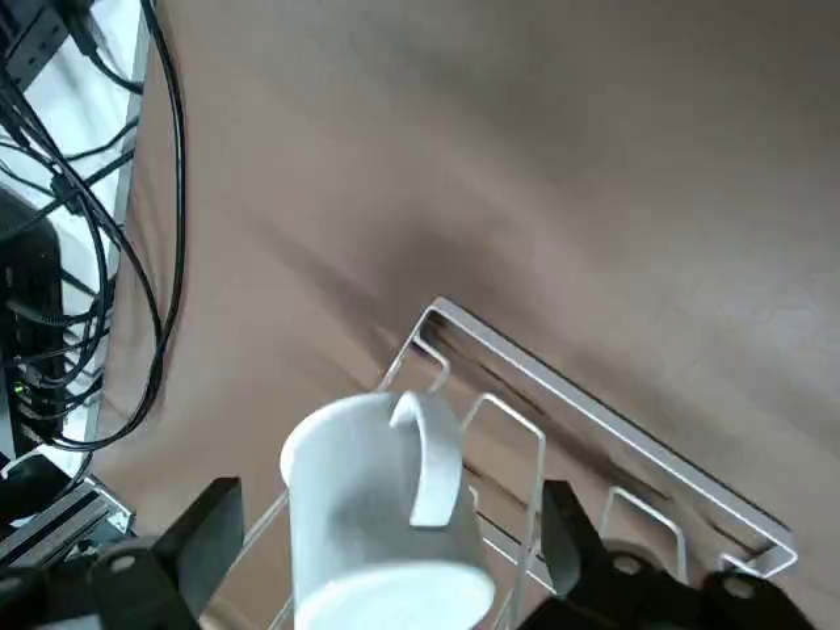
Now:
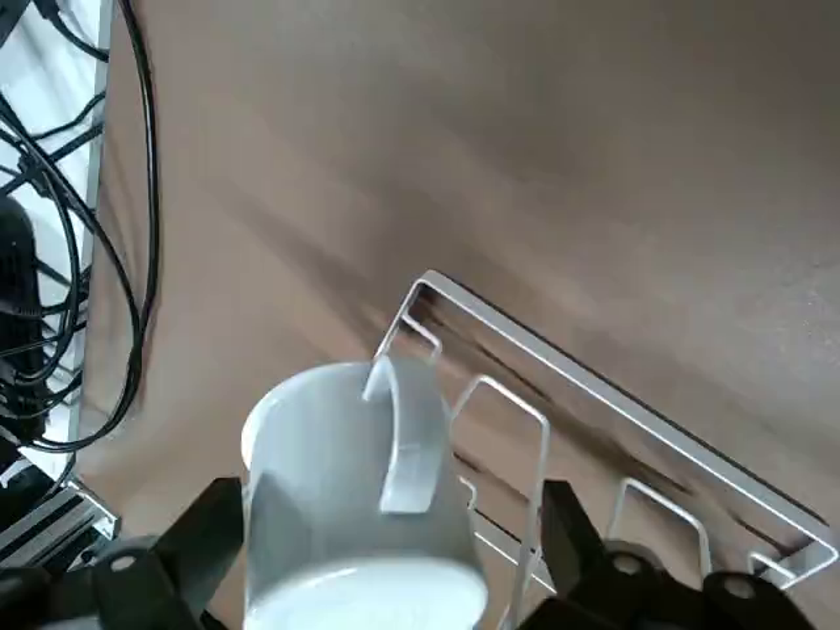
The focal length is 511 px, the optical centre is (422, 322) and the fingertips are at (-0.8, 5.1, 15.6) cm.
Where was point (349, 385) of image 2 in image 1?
[378, 414]
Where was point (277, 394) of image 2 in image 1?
[312, 421]
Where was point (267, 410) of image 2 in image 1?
[304, 436]
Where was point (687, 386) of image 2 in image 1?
[670, 407]
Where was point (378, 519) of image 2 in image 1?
[410, 535]
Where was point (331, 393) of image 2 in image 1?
[362, 422]
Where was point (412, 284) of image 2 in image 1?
[423, 311]
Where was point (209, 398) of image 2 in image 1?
[226, 405]
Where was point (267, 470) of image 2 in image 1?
[306, 489]
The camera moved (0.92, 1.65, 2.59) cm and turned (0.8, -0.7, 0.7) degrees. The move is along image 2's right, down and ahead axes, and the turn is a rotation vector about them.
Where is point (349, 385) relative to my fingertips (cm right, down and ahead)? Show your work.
Match in image 1: (378, 414)
Lens distortion: small
Without the rotation = (378, 414) rotated by (-0.8, 0.7, -0.7) degrees = (385, 422)
Parallax in y = 422 - 385 = 37 px
Pixels from centre = 422 - 322 = 100 px
Depth = (focal length * move down - pixels from centre * move ahead) / parallax = (511 * 1.65 - 100 * 2.59) / 37 = (843.15 - 259) / 37 = 584.15 / 37 = 15.8 cm
Right of the camera = (x - centre x) * depth / focal length = (349 - 422) * 15.8 / 511 = -2.3 cm
Down from the camera = (y - centre y) * depth / focal length = (385 - 322) * 15.8 / 511 = 1.9 cm
From the fingertips = (right, down, depth) - fingertips = (-2.3, 1.9, 15.8) - (-0.8, 5.1, 15.6) = (-1.5, -3.2, 0.2) cm
Would closing now pinch that exact spot? no
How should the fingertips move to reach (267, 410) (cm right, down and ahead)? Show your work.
Match in image 1: (304, 436)
Lens distortion: small
Without the rotation = (304, 436) rotated by (-0.8, 0.7, -0.7) degrees = (312, 445)
Parallax in x = 312 - 267 = 45 px
Pixels from centre = 312 - 422 = -110 px
Depth = (focal length * move right - pixels from centre * move ahead) / parallax = (511 * 0.92 - (-110) * 2.59) / 45 = (470.12 - (-284.9)) / 45 = 755.02 / 45 = 16.8 cm
Right of the camera = (x - centre x) * depth / focal length = (267 - 422) * 16.8 / 511 = -5.1 cm
Down from the camera = (y - centre y) * depth / focal length = (410 - 322) * 16.8 / 511 = 2.9 cm
From the fingertips = (right, down, depth) - fingertips = (-5.1, 2.9, 16.8) - (-0.8, 5.1, 15.6) = (-4.3, -2.2, 1.2) cm
Would closing now pinch that exact spot? no
